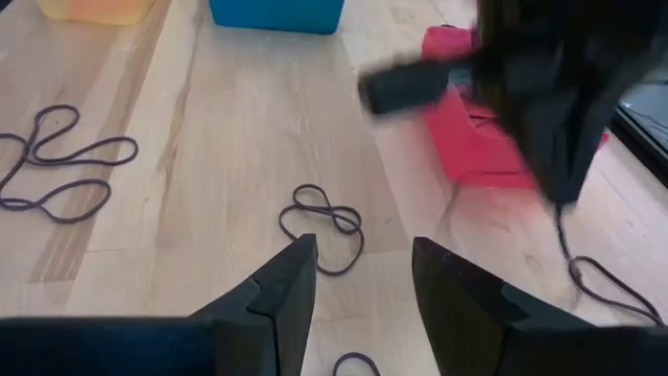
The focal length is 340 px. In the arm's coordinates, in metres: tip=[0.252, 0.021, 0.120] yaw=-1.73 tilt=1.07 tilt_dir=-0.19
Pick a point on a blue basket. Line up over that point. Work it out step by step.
Blue basket: pixel (303, 16)
Going straight down, the gripper lands at: (340, 358)
Offset right in the picture ≈ -0.050 m
Offset up in the picture ≈ 0.407 m
Picture right, in the arm's axes = (cos(yaw), sin(yaw)) = (cos(-1.73), sin(-1.73)) = (-0.159, -0.987)
Picture up, in the arm's axes = (-sin(yaw), cos(yaw)) = (0.987, -0.159)
Move = offset right * picture right + offset up * picture up = -0.050 * (-0.159, -0.987) + 0.407 * (0.987, -0.159) = (0.410, -0.015) m
New position = tip + move = (0.252, 0.021) + (0.410, -0.015) = (0.662, 0.006) m
Length of the move = sqrt(0.410^2 + (-0.015)^2) = 0.410 m
Lined up already (within 0.02 m)? 0.410 >= 0.02, so no
